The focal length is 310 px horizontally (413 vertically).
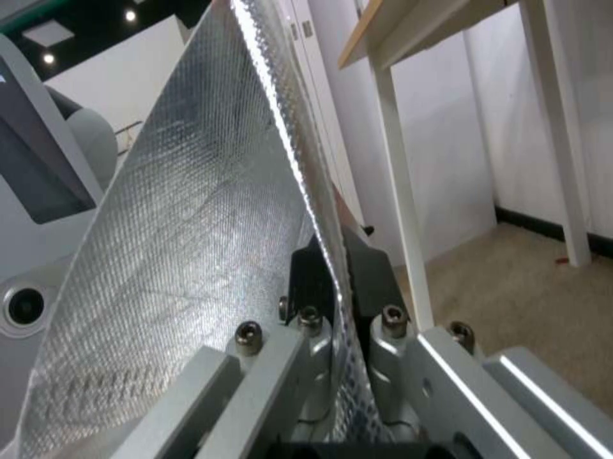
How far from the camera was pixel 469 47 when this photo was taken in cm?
130.8

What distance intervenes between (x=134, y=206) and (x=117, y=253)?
0.021 m

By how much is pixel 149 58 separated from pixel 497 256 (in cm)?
303.6

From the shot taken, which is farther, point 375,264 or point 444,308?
point 444,308

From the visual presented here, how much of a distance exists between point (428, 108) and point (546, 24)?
49.3 centimetres

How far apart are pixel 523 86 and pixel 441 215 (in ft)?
1.594

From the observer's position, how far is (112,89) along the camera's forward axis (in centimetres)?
285.2

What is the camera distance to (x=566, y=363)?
2.424ft

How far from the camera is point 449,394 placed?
7.4 cm

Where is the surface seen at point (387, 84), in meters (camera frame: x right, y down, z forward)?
(0.225, -0.313, 0.867)

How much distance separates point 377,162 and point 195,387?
54.73 inches

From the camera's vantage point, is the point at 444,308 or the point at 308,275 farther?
the point at 444,308

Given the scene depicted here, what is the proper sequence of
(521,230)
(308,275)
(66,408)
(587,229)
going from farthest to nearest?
(521,230)
(587,229)
(66,408)
(308,275)

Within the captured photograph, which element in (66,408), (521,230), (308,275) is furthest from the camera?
(521,230)

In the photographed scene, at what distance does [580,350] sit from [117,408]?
3.220ft

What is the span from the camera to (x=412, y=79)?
131.1cm

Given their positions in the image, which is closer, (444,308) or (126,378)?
(126,378)

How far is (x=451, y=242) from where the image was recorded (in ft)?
4.703

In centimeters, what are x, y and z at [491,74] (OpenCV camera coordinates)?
(74.5, -47.8, 123.5)

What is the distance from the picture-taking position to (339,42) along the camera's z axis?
1.276 metres

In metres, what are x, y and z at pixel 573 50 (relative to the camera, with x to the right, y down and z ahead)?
(0.773, -0.400, 0.890)

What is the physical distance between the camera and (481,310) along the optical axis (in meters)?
1.019

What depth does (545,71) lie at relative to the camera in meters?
0.889
